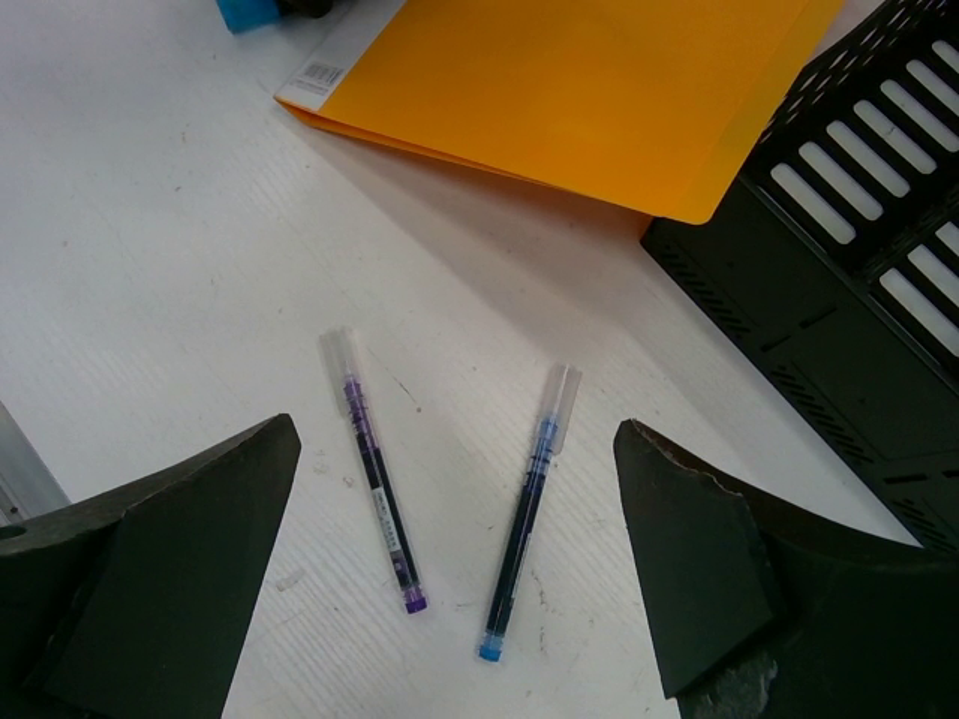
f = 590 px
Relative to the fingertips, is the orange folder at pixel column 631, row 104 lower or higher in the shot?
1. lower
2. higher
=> 2
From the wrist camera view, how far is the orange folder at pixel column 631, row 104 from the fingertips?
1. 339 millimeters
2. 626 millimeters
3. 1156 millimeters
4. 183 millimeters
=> 4
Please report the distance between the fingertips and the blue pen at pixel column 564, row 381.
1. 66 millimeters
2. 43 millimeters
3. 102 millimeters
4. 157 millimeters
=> 4
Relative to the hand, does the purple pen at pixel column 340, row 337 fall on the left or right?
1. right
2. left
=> 2
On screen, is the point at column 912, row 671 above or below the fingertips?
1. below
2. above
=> 1
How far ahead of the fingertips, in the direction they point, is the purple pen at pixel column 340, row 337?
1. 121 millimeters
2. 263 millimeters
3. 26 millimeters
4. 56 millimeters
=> 1
